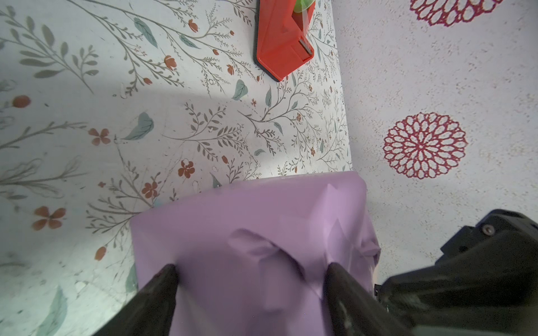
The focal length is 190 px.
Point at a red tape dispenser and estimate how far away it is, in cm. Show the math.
Pixel: (279, 38)
Endpoints: (256, 39), (308, 41)
Span in pixels = √((308 - 256)² + (41 - 39)²) = 52 px
Actual span ≈ 7.0 cm
Distance from the camera = focal length × actual span / span in pixels = 190 × 7.0 / 52 = 25.6 cm
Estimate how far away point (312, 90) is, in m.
0.380
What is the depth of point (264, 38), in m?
0.252
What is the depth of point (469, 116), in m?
0.434
